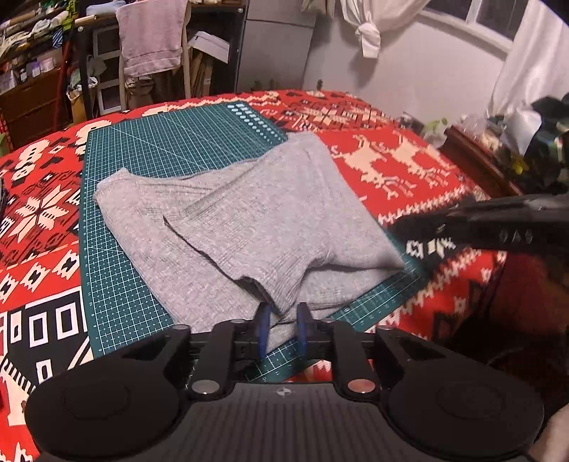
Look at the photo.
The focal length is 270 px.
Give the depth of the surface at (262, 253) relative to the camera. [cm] Close to 19.8 cm.
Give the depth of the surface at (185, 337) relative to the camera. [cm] Close to 8.2 cm.
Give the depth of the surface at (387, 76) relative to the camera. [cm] Close to 115.2 cm.
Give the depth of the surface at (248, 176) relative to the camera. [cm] Close to 25.9 cm.
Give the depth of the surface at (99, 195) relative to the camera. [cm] Close to 20.9 cm.
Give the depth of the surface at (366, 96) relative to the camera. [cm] Close to 133.2 cm.
